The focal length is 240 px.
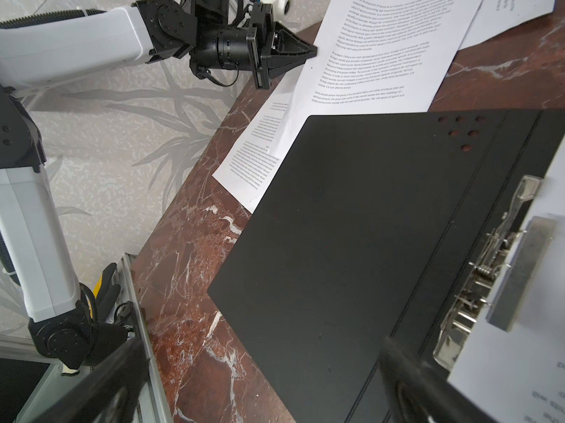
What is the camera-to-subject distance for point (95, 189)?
56.8 centimetres

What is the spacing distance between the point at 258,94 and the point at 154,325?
51.3cm

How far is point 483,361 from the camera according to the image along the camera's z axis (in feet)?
0.524

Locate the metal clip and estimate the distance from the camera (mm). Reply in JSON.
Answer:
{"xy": [491, 263], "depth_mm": 182}

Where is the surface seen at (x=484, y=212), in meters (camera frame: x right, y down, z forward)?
(0.152, 0.001, 0.198)

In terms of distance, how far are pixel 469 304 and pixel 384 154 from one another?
0.155 metres

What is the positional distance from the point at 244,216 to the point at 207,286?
11.4cm

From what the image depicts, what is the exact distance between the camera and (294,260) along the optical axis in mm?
280

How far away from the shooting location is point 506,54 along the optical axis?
0.253 m

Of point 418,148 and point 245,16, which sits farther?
point 245,16

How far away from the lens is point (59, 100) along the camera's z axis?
0.489 metres

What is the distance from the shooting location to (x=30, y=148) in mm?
246

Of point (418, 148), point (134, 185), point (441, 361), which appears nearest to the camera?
point (441, 361)

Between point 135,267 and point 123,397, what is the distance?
1.891ft

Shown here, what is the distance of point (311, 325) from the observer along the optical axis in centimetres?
23.2

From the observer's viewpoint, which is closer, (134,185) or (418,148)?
(418,148)

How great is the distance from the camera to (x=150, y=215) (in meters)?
0.664

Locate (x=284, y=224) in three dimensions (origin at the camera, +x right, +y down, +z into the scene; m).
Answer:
(0.001, 0.016, 0.316)
